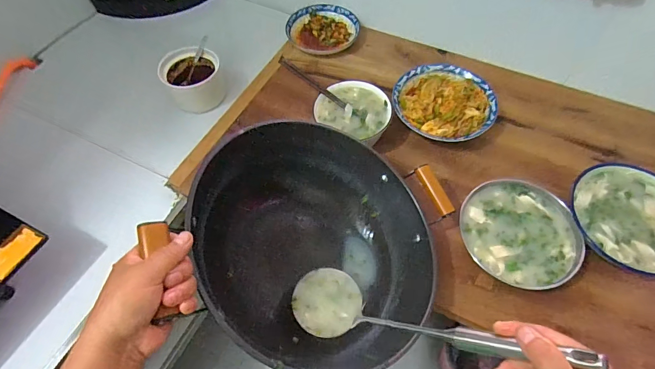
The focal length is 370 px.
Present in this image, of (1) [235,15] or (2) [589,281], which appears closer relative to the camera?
(2) [589,281]

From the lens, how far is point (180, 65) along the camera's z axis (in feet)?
2.71

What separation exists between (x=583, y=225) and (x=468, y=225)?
0.18 metres

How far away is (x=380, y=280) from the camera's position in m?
0.57

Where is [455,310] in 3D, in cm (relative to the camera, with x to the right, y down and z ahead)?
(20.3, 19.9, 57.3)

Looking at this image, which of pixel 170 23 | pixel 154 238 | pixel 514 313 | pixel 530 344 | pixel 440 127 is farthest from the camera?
pixel 170 23

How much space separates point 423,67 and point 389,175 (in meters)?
0.31

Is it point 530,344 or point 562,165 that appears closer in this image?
point 530,344

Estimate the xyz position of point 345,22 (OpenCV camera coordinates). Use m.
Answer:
(0.045, -0.402, 0.911)

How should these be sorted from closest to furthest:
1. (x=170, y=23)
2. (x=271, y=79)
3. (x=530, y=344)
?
(x=530, y=344)
(x=271, y=79)
(x=170, y=23)

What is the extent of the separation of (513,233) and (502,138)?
0.923 ft

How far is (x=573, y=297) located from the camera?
1.848 ft

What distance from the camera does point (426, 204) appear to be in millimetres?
578

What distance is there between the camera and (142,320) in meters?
0.31

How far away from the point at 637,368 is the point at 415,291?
33.9cm

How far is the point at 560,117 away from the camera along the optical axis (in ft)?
2.59

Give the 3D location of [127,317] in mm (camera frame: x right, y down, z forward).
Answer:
(-159, 106, 301)

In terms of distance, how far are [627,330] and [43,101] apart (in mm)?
1234

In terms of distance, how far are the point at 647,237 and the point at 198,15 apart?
1.16 metres

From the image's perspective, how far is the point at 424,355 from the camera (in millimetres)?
1079

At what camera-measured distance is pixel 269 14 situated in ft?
3.72

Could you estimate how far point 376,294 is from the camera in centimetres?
56.3

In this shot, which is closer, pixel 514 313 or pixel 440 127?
pixel 514 313
